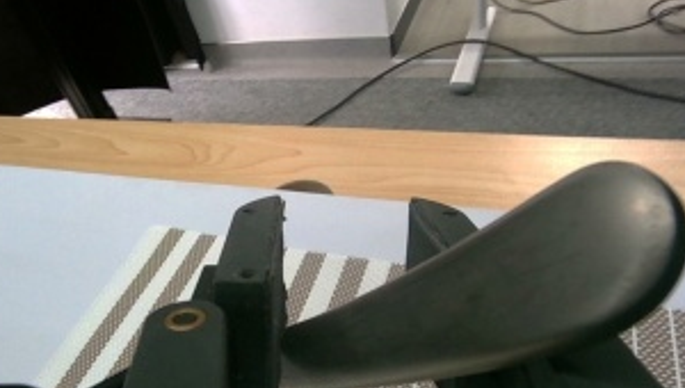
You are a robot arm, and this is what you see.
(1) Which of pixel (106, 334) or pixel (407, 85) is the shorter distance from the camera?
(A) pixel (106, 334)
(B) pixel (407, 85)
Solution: (A)
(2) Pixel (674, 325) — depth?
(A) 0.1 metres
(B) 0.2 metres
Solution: (B)
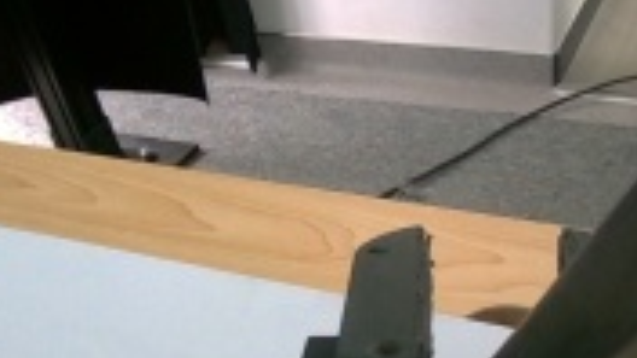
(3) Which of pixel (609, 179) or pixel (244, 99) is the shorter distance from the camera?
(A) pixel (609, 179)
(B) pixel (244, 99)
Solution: (A)
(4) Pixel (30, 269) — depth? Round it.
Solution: 0.4 metres
